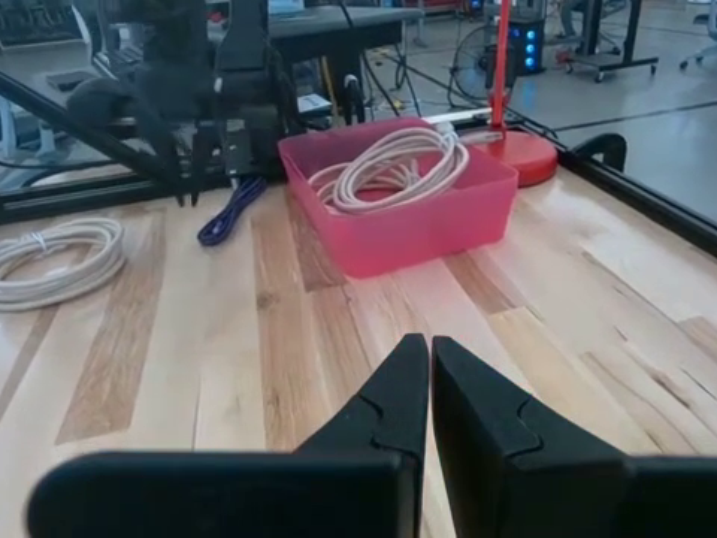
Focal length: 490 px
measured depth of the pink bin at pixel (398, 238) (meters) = 0.421
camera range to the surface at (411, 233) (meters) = 0.423
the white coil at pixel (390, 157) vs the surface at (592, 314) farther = white coil at pixel (390, 157)
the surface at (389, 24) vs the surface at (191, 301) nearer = surface at (191, 301)
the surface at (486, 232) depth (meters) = 0.451
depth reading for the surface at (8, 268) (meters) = 0.511
